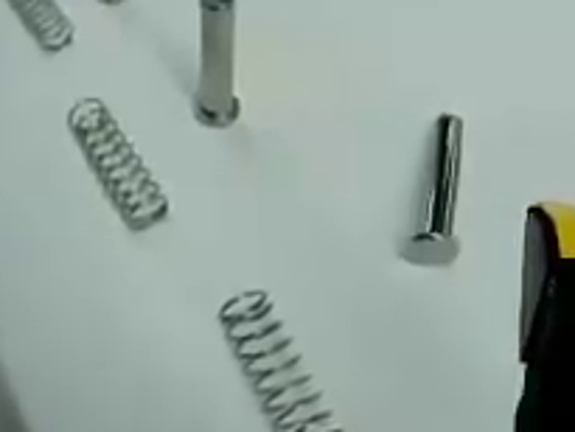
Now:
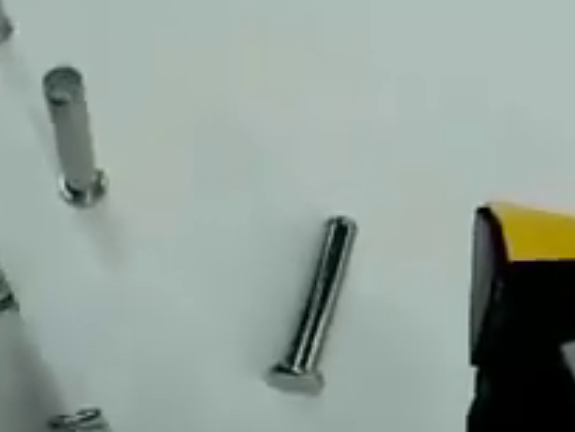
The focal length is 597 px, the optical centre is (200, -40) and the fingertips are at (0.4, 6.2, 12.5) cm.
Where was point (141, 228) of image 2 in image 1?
[274, 141]
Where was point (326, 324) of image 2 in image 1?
[453, 193]
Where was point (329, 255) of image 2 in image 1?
[446, 142]
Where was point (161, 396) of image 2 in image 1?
[314, 281]
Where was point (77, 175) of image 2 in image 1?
[214, 98]
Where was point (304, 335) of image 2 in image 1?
[439, 202]
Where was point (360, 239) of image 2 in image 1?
[465, 135]
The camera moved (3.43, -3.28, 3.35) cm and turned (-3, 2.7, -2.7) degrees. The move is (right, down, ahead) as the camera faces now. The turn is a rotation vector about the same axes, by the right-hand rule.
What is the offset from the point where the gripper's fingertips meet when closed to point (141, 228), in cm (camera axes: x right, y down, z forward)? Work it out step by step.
Same point in image 1: (274, 141)
Lens distortion: too large to triangulate
Depth by eye ~ 18.1 cm
Right of the camera ~ -1.9 cm
Down from the camera ~ 8.8 cm
Offset = (right, down, depth) - fingertips = (-1.9, 8.8, 18.1) - (0.4, 6.2, 12.5) = (-2.3, 2.6, 5.6) cm
Between the fingers? no
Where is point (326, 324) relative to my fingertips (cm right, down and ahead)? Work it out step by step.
Same point in image 1: (453, 193)
Lens distortion: too large to triangulate
Depth by eye ~ 14.9 cm
Right of the camera ~ 3.7 cm
Down from the camera ~ 10.7 cm
Offset = (right, down, depth) - fingertips = (3.7, 10.7, 14.9) - (0.4, 6.2, 12.5) = (3.3, 4.5, 2.4) cm
Between the fingers? no
